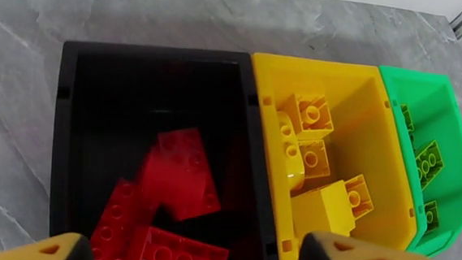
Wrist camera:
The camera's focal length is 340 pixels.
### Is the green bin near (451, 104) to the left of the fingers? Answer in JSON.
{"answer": false}

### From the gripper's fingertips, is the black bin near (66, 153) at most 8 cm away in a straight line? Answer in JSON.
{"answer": false}

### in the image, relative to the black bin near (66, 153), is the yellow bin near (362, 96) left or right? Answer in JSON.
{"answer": "right"}

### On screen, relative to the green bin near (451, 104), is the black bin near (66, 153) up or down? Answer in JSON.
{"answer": "down"}

